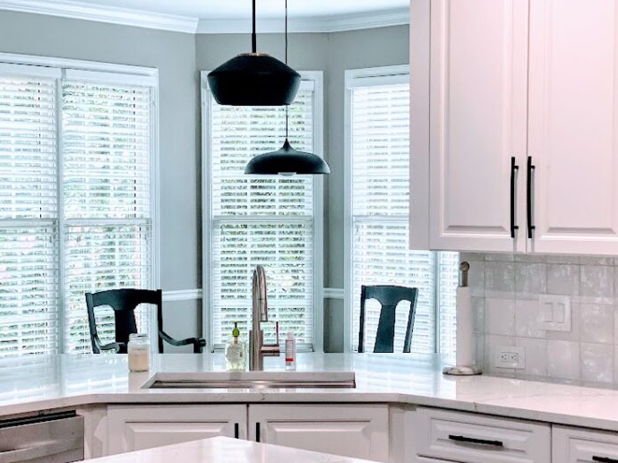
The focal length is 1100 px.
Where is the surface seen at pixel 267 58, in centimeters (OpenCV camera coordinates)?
(-12, -52, 335)

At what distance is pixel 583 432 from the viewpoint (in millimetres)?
3087

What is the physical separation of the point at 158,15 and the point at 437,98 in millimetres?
3730

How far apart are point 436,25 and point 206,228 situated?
12.6 feet

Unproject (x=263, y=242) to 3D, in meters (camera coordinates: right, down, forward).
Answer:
(-0.30, 0.07, 7.31)

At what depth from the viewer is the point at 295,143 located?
724 centimetres

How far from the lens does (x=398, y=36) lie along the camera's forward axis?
22.6 feet

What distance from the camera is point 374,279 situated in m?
7.04

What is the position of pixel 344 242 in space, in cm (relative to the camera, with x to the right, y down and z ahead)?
(23, 7, 715)

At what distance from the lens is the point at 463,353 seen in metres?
3.83

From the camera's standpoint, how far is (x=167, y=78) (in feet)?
23.5

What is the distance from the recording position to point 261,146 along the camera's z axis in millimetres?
7251

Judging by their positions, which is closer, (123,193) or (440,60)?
(440,60)

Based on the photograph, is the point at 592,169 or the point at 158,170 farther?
the point at 158,170

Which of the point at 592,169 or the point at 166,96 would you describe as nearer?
the point at 592,169

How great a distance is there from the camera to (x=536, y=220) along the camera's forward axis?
3468 millimetres

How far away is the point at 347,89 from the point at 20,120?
2.04 meters

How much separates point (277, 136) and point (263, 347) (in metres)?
3.46

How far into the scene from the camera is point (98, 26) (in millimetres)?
6801

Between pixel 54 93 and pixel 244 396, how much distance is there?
3.61 metres

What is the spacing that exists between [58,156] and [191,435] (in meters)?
3.49
